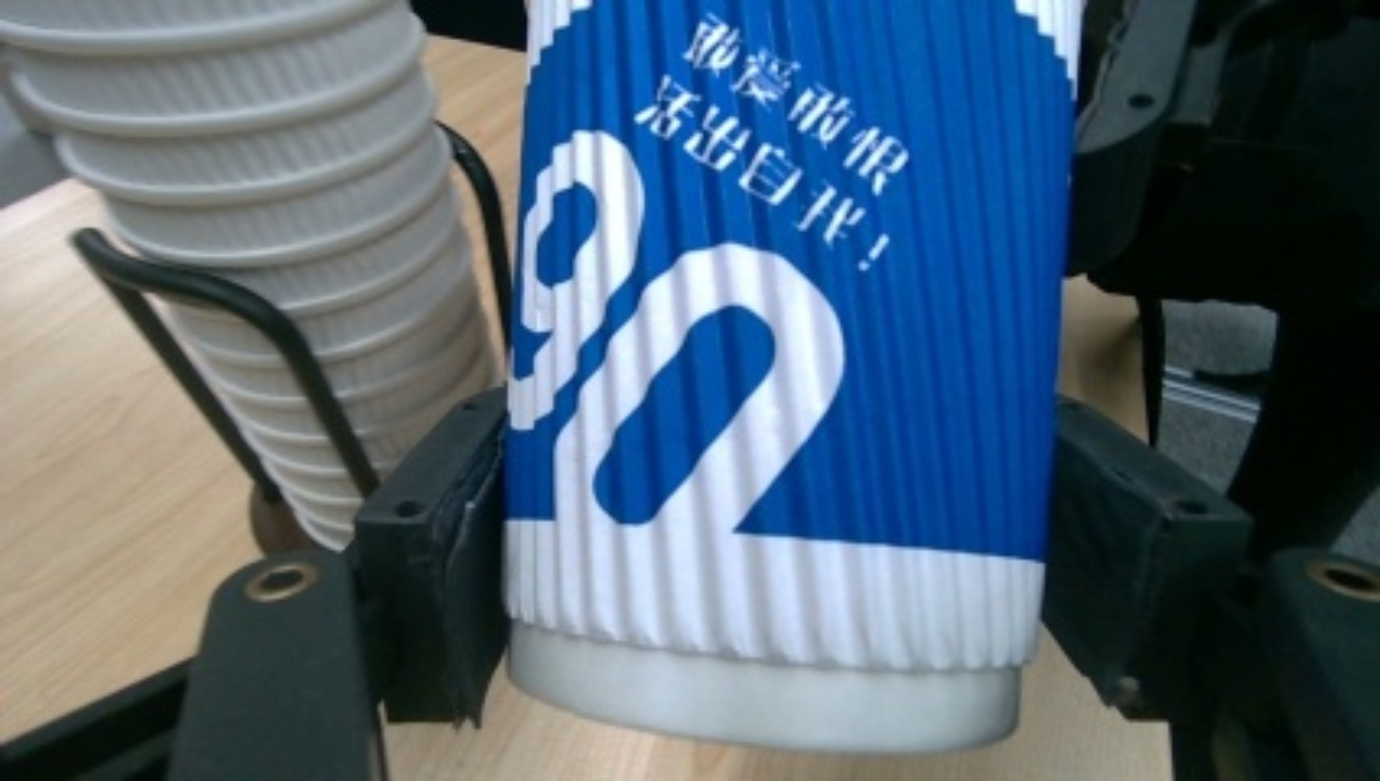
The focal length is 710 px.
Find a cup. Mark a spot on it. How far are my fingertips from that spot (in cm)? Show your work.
Where the fingertips would meet: at (751, 437), depth ≈ 11.4 cm
Cup: at (792, 213), depth ≈ 6.3 cm
Ahead = object depth - fingertip depth = 6.3 - 11.4 = -5.1 cm
Right of the fingertips ≈ -0.1 cm
Down from the fingertips ≈ -2.3 cm
Distance = √(ahead² + right² + down²) = √((-5.1)² + (-0.1)² + (-2.3)²) = 5.6 cm
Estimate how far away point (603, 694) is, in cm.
6.4
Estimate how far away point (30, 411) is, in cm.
29.0
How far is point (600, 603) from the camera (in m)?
0.065
